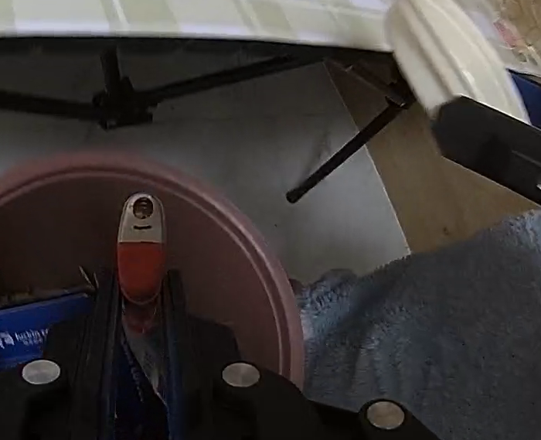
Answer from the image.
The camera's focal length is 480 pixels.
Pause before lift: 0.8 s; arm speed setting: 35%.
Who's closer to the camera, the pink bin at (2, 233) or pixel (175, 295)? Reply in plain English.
That's pixel (175, 295).
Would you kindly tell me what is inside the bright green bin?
The bin is actually a dull pink, not bright green, and there is a blue item with white print in it.
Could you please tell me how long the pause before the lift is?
0.8 s
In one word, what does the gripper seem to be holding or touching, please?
Handle
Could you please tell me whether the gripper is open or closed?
Mostly closed
